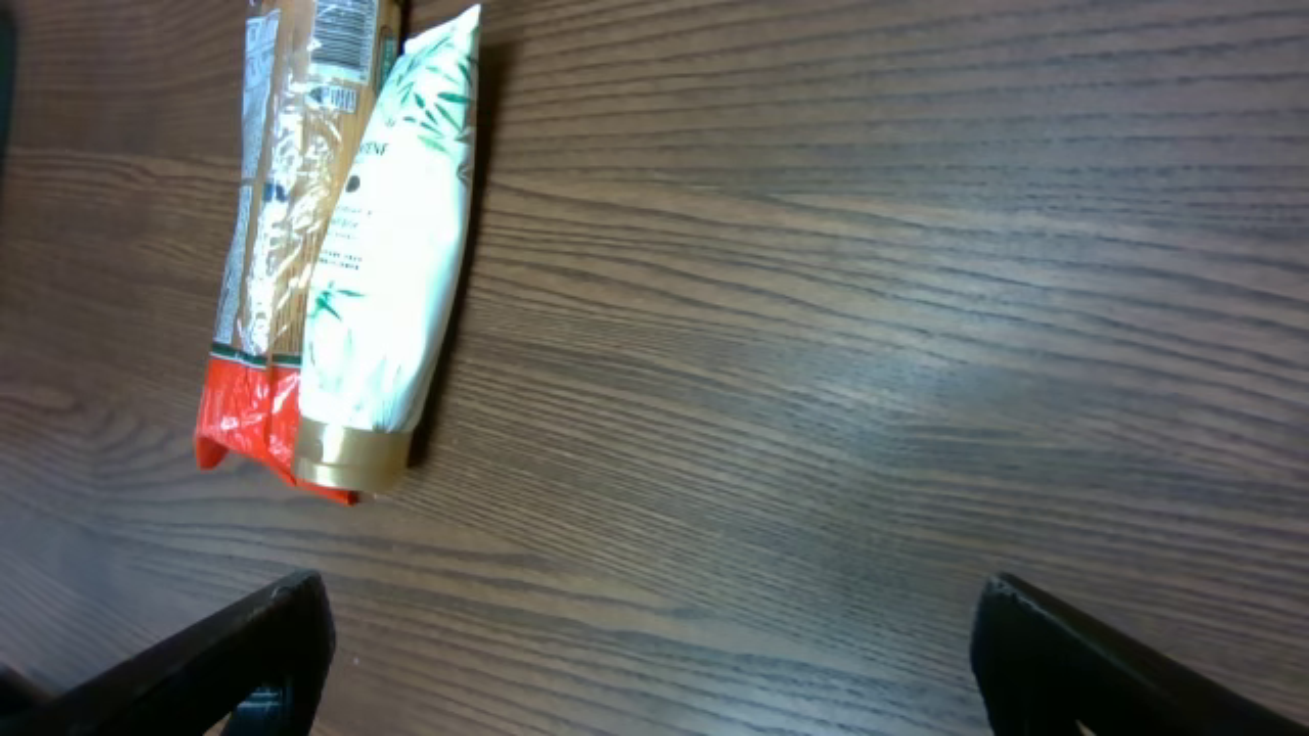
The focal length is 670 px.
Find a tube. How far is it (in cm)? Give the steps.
Pixel: (383, 283)
Edge pixels: (329, 230), (460, 260)
Apparent span = √((460 - 329)² + (260 - 230)²) = 134 px
Physical span ≈ 5.7 cm
Depth = focal length · physical span / apparent span = 670 · 5.7 / 134 = 28.5 cm
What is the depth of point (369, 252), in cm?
28.2
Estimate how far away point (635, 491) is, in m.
0.272
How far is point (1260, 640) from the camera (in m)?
0.192
